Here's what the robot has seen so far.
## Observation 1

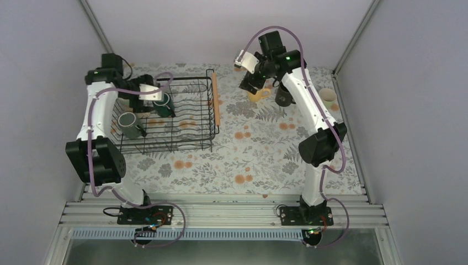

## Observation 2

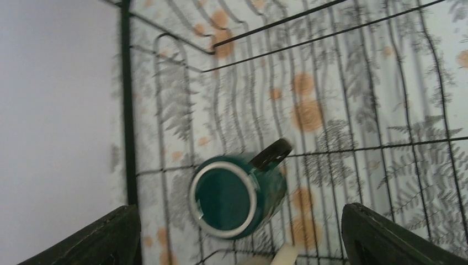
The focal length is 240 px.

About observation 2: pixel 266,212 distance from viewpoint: 225 mm.
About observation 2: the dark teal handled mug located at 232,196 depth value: 225 mm.
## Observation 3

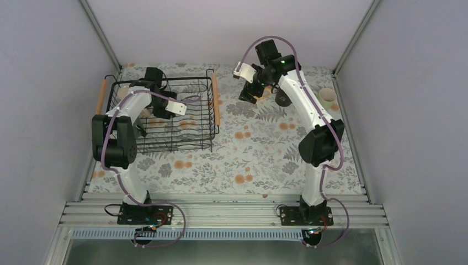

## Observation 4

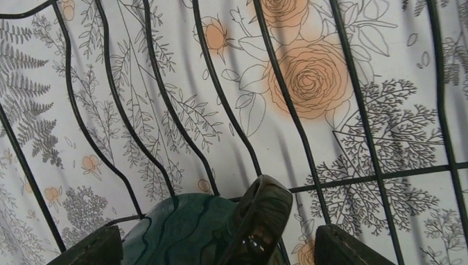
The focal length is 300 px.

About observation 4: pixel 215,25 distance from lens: 159 mm.
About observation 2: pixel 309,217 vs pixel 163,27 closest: Pixel 309,217.
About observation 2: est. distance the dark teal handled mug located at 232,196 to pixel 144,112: 288 mm.
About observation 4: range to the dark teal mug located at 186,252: 120 mm.
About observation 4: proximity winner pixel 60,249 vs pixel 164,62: Pixel 164,62.
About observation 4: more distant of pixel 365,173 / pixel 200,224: Pixel 365,173.
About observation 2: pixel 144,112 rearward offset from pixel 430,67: 194 mm.
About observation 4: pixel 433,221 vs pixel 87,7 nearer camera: Pixel 433,221.
